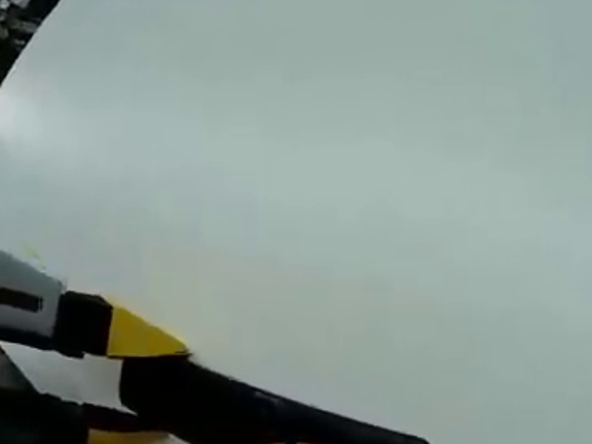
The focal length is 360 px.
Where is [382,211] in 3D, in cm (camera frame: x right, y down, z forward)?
(3.8, -0.5, 15.2)

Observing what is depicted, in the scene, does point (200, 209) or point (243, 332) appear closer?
point (243, 332)

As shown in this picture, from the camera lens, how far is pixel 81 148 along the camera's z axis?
25.8 cm

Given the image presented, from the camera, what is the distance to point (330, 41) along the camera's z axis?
0.199 metres

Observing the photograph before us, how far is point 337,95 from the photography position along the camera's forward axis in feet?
0.599

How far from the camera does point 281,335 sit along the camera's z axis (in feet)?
0.486

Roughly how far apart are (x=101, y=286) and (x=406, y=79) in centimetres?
21.4

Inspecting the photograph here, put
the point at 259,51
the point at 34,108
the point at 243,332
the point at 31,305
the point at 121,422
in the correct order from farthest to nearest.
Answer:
1. the point at 34,108
2. the point at 259,51
3. the point at 243,332
4. the point at 121,422
5. the point at 31,305

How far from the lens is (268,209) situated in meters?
0.172

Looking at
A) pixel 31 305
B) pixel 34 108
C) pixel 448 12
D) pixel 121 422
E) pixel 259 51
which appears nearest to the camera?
pixel 31 305

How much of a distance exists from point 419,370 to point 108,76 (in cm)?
34.2

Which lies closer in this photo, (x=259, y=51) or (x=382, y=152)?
(x=382, y=152)

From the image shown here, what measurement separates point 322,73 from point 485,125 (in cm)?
9.4

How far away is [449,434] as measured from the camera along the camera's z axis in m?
0.111

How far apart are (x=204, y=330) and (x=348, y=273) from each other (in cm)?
7.5

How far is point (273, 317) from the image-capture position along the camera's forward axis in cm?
15.3

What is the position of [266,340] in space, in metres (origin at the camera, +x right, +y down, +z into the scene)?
(-0.013, 0.052, 0.150)

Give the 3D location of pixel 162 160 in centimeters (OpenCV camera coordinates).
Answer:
(-8.4, -4.1, 21.2)

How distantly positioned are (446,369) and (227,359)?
0.096 m

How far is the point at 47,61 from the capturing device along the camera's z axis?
1.296 feet

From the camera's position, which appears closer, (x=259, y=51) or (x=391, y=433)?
(x=391, y=433)

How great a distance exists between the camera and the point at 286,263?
0.522 ft

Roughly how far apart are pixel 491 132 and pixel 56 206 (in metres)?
0.307
